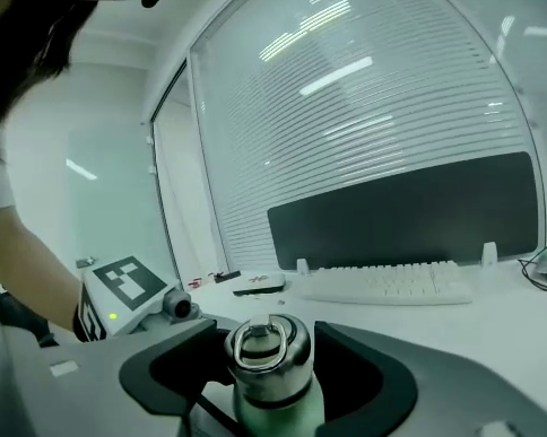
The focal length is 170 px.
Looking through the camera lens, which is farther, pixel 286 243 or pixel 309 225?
pixel 286 243

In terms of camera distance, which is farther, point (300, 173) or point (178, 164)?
point (178, 164)

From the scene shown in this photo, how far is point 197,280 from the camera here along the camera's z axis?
163.2cm

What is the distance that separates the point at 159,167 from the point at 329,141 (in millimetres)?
1654

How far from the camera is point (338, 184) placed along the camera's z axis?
48.7cm

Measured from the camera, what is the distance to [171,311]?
4.72 inches

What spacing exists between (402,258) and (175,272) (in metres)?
1.656

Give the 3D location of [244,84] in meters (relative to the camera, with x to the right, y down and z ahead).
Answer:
(-0.121, -0.597, 0.655)

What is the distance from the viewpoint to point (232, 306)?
1.343 ft

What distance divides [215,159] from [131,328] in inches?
33.31

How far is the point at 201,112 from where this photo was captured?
2.831 feet

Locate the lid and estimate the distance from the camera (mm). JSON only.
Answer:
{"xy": [266, 351], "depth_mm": 68}

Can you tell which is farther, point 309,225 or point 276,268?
point 276,268

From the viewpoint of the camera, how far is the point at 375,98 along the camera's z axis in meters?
0.387

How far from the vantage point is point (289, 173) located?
22.86 inches

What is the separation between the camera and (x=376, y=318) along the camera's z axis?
9.26 inches

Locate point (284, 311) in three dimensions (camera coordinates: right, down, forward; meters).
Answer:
(0.025, 0.204, 0.341)

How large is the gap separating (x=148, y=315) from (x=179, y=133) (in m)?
2.361
